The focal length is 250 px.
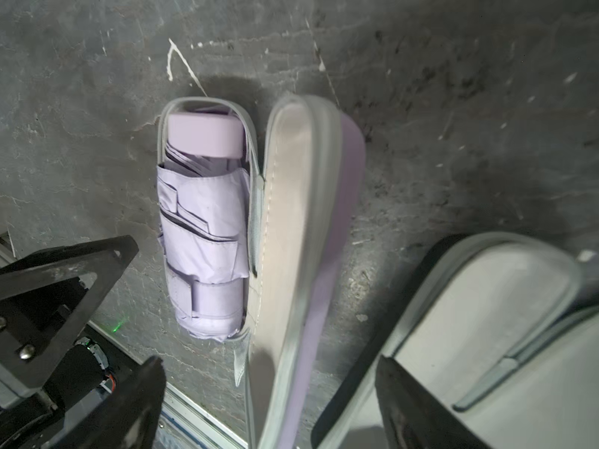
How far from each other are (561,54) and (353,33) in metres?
0.090

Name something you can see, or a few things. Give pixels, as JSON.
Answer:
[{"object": "open lilac sleeve", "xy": [316, 233]}]

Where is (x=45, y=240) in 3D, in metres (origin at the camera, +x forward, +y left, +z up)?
(0.314, 0.354, -0.020)

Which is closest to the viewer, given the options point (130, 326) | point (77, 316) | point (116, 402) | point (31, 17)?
point (116, 402)

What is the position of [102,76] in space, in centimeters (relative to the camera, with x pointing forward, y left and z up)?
(20.4, 17.3, 12.2)

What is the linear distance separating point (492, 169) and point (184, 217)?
0.575ft

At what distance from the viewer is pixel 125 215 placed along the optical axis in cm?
24.3

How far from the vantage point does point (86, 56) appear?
0.670ft

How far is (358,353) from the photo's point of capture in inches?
7.70

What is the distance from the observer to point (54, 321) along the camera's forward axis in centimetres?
13.7

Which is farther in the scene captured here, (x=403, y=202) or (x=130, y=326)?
(x=130, y=326)

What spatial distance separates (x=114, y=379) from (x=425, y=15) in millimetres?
474

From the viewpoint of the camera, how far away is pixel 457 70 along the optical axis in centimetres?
13.2

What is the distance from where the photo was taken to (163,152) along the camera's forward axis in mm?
162

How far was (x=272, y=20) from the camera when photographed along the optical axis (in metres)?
0.151

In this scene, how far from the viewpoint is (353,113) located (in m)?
0.151

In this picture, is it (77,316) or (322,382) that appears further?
(322,382)

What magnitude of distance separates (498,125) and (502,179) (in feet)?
0.082
